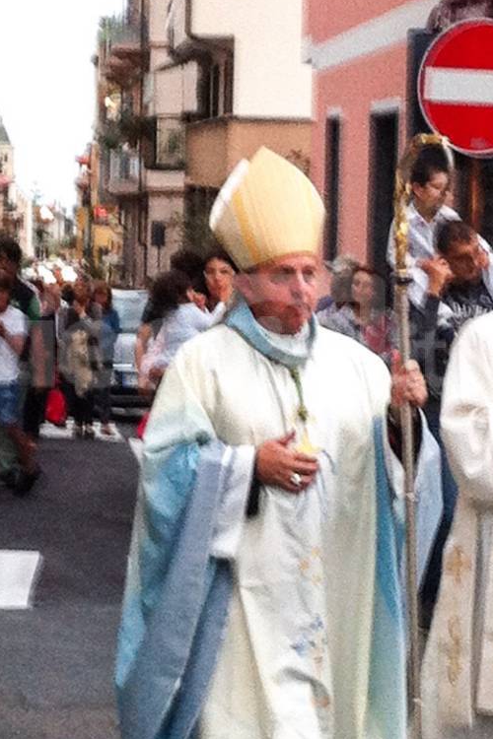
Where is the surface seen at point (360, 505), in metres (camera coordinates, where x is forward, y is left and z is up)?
(6.62, -0.30, -0.36)

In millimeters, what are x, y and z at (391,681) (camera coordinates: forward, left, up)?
(6629, -380, -816)

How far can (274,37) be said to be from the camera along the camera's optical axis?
46080 mm

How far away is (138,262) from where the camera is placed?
71.5 meters

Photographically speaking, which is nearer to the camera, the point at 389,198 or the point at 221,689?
the point at 221,689

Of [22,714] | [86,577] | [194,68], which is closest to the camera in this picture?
[22,714]

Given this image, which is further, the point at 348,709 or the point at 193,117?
the point at 193,117

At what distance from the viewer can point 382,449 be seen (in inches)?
262

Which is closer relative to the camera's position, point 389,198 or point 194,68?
point 389,198

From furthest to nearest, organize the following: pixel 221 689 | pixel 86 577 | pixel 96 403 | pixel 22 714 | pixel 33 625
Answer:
pixel 96 403, pixel 86 577, pixel 33 625, pixel 22 714, pixel 221 689

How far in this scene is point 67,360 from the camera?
90.1 feet

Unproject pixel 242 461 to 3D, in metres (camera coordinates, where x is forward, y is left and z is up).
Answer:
(6.35, 0.01, -0.23)

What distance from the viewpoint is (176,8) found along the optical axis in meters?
52.8

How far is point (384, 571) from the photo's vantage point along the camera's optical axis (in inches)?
262

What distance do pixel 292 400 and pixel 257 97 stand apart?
131 feet

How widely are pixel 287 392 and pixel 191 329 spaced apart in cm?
837

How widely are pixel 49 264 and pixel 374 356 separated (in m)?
60.1

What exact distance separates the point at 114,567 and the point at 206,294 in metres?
1.81

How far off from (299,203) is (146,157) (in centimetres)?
5253

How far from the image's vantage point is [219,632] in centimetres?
639

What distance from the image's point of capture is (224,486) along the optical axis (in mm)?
6366

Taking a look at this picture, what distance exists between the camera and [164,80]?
5648 centimetres

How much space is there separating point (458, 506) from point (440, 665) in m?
0.49
